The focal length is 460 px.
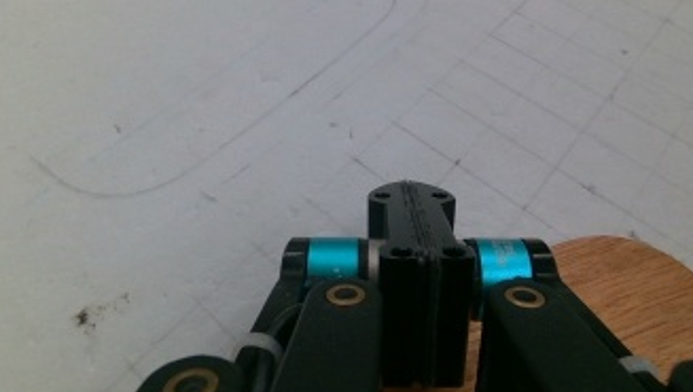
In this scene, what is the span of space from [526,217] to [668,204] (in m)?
0.04

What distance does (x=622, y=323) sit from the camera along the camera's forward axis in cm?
9.5

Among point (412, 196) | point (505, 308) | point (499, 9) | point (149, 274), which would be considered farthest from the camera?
point (499, 9)

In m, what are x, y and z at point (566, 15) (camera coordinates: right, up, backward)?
(0.087, 0.071, -0.178)

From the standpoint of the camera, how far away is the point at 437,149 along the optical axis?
5.56 inches

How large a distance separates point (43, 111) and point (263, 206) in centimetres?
7.9

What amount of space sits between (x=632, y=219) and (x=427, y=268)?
0.300 feet

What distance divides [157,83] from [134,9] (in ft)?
0.13

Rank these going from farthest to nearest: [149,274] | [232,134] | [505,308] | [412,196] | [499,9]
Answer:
[499,9] > [232,134] > [149,274] > [412,196] > [505,308]

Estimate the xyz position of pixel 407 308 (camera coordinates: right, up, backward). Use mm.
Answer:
(10, -17, -71)

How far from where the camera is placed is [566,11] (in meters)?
0.18

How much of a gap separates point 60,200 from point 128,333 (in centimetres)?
4.6

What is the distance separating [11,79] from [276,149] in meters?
0.09

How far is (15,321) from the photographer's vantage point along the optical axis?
0.11m

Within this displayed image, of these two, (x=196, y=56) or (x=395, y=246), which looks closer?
(x=395, y=246)

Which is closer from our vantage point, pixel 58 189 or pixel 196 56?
pixel 58 189

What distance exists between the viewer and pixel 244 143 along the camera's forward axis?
0.14 metres

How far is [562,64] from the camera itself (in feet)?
0.54

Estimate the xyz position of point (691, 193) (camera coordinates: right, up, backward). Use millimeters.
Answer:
(105, 1, -135)

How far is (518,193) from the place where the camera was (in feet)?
0.44

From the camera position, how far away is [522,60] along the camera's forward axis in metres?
0.16

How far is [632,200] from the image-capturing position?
13.3 centimetres
